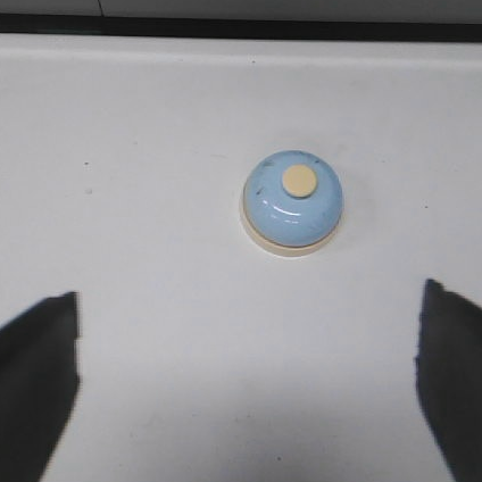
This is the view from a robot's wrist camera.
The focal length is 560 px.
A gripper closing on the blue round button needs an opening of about 6 cm.
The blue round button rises 4 cm from the table.
